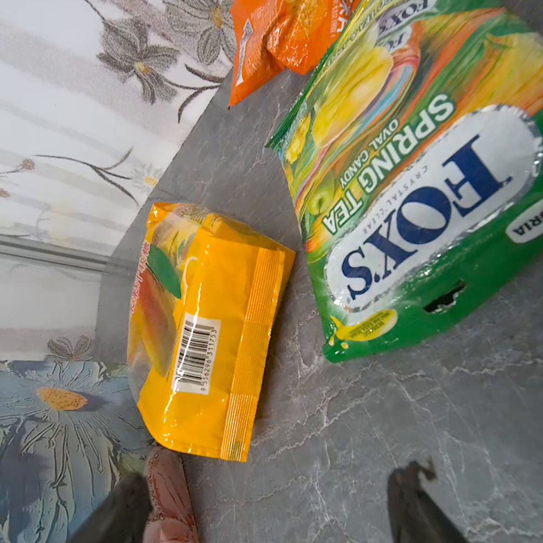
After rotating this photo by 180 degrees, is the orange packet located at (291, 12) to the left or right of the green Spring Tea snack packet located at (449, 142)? Right.
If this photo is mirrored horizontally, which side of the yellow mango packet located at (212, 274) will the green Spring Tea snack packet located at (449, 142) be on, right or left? Left.
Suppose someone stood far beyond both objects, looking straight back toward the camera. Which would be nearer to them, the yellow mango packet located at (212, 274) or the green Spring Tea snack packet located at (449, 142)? The yellow mango packet.
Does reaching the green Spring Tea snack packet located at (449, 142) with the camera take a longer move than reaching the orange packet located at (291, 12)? No.
